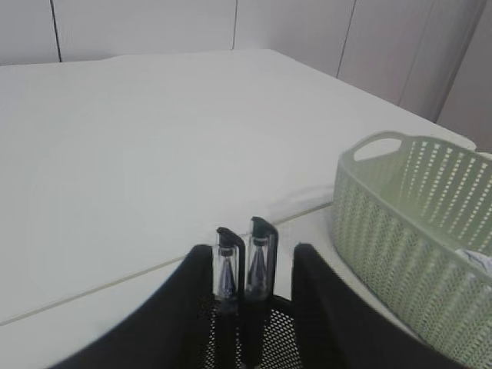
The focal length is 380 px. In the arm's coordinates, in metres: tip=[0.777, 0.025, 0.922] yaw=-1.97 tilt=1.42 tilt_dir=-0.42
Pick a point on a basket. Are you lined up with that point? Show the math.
Basket: at (413, 204)
Going straight down, the gripper lands: below the picture
Gap right in the picture ≈ 0.193 m
Gap up in the picture ≈ 0.251 m
Picture right, in the arm's axes = (cos(yaw), sin(yaw)) = (cos(-1.97), sin(-1.97)) = (-0.389, -0.921)
Picture up, in the arm's axes = (-sin(yaw), cos(yaw)) = (0.921, -0.389)
Move = gap right × picture right + gap up × picture up = 0.193 × (-0.389, -0.921) + 0.251 × (0.921, -0.389) = (0.156, -0.275) m
Target = tip + move = (0.777, 0.025) + (0.156, -0.275) = (0.933, -0.250) m
Length of the move = √(0.156² + (-0.275)²) = 0.316 m
Lined up (within 0.02 m)? 0.316 ≥ 0.02, so no
